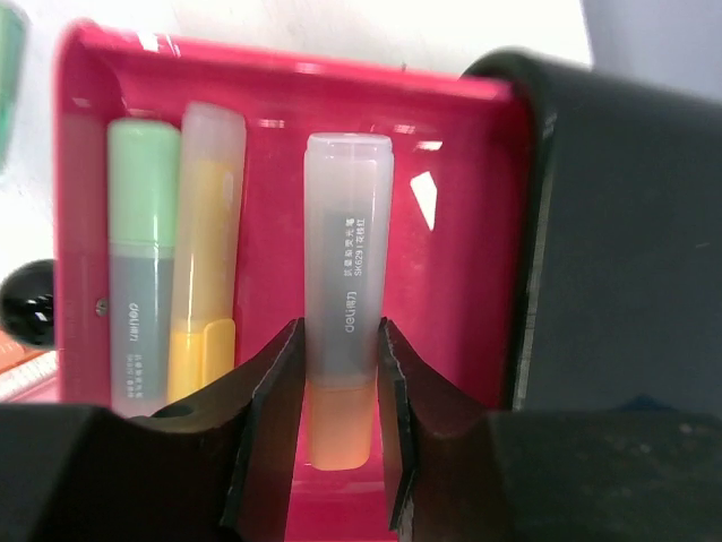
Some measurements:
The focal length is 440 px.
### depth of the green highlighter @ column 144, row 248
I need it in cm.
Its depth is about 14.6 cm.

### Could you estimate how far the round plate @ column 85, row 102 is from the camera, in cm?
This photo doesn't show any round plate.

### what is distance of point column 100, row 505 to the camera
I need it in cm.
It's about 3.5 cm away.

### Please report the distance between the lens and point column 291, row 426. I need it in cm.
Looks like 10.4 cm.

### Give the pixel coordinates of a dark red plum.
I can't spot any dark red plum.

